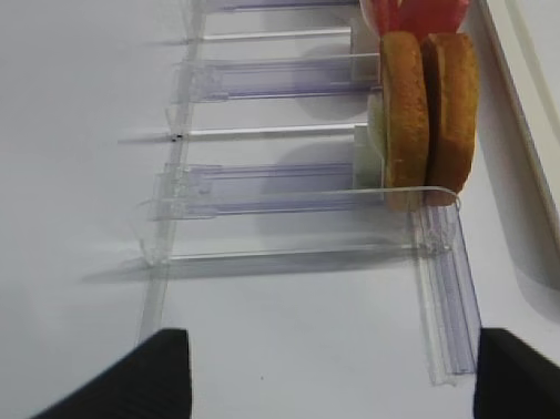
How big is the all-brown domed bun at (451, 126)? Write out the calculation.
Physical size ≈ 8.2 cm
Edges: (449, 33), (454, 190)
Apparent size = √((454 - 449)² + (190 - 33)²) = 157 px
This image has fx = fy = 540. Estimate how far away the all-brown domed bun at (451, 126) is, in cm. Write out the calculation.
Depth = focal length × physical size / apparent size = 540 × 8.2 / 157 = 28.2 cm
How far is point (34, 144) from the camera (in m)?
0.39
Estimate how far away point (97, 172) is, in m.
0.37
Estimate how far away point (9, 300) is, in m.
0.32
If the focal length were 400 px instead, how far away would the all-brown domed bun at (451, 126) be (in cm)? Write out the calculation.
Depth = focal length × physical size / apparent size = 400 × 8.2 / 157 = 20.9 cm
